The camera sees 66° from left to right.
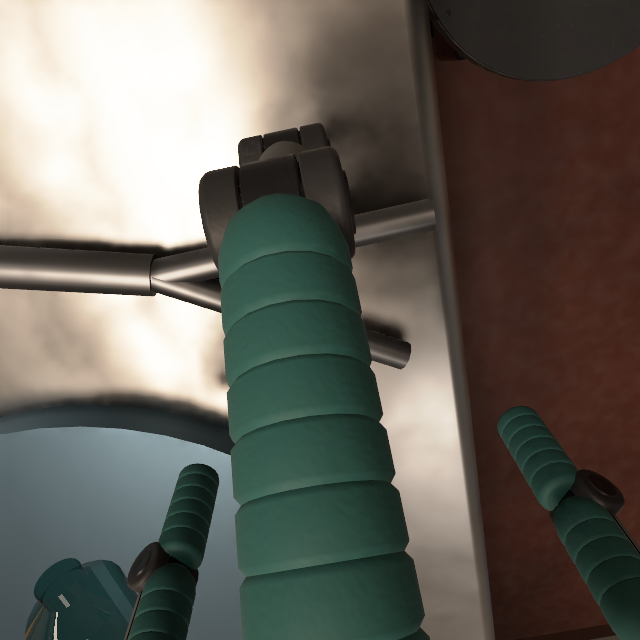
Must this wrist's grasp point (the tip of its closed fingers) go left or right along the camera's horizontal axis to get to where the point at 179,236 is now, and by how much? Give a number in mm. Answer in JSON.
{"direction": "left", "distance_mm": 60}

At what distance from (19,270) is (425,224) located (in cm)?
14.3

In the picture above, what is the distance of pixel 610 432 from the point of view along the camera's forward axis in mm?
1364

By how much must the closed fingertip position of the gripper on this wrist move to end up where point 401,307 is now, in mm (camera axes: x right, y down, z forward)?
(27, -24, 27)

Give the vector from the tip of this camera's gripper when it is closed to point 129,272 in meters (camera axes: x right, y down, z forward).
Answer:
(-0.075, -0.035, 0.000)

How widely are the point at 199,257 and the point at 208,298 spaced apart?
0.051ft

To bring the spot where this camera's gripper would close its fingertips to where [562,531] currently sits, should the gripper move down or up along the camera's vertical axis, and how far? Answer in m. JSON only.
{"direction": "down", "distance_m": 0.043}

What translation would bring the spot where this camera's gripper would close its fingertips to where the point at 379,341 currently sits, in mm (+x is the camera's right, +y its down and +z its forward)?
(17, -10, 23)

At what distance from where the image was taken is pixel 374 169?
0.578ft

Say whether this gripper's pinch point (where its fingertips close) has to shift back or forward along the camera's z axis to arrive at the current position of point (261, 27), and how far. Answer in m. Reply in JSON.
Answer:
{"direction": "back", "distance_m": 0.020}

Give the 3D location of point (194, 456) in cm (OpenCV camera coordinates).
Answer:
(-5.5, 6.0, 21.4)

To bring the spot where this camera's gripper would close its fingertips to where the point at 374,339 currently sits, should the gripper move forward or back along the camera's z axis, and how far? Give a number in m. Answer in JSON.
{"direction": "forward", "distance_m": 0.022}

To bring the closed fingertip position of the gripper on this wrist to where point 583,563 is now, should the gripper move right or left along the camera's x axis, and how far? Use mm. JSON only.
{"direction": "right", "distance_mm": 64}

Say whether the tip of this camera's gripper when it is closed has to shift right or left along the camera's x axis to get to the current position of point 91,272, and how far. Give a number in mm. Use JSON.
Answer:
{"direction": "left", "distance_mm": 88}

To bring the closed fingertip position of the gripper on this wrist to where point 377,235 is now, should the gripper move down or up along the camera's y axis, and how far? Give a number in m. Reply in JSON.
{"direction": "up", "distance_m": 0.049}

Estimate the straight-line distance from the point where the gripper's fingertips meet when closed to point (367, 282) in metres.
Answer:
0.04

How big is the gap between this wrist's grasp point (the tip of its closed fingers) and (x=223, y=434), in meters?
0.08

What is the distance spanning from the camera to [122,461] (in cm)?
21.4

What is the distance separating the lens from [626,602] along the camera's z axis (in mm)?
119
